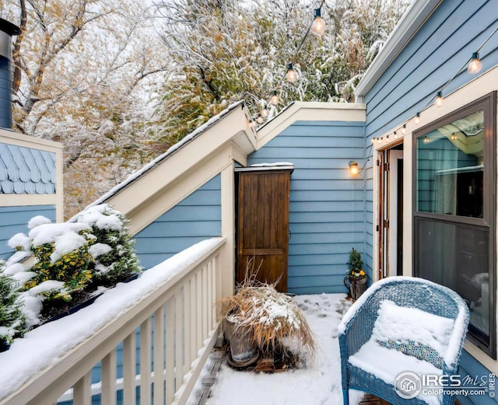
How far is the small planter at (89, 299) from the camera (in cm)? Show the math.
Edge pixels: (41, 325), (138, 273)
Actual size ≈ 34.5 cm
Apparent size = √((138 - 41)² + (325 - 273)²) = 110 px
Focal length ≈ 230 px
Depth = focal length · actual size / apparent size = 230 · 34.5 / 110 = 72.1 cm
